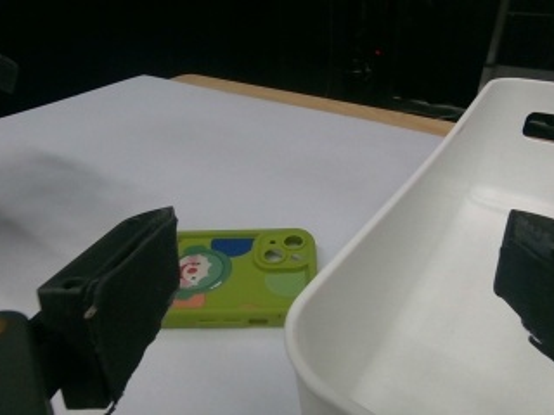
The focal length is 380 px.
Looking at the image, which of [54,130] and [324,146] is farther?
[54,130]

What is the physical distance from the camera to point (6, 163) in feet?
1.329

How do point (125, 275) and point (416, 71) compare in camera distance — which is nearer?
point (125, 275)

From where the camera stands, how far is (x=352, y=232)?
28.0 cm

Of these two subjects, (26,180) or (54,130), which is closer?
(26,180)

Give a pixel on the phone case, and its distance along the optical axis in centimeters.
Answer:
(241,275), 23.6 centimeters

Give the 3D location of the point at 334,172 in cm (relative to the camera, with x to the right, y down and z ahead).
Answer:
(5.5, -3.4, 35.3)

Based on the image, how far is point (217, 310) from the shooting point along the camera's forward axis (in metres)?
0.215

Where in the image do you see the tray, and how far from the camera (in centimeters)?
(383, 260), 15.3 centimeters

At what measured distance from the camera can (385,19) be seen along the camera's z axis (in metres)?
1.829

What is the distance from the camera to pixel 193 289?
0.229 m

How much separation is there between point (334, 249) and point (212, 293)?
0.300ft

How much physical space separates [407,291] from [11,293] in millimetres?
251

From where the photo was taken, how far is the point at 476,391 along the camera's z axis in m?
0.172

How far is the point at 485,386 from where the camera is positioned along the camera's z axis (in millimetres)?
174

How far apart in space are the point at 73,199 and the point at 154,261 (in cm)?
30.0

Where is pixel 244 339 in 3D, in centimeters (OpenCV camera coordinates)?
(-1.7, 7.3, 20.9)

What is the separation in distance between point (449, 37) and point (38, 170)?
2009 millimetres

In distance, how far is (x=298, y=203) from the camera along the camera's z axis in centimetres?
31.5
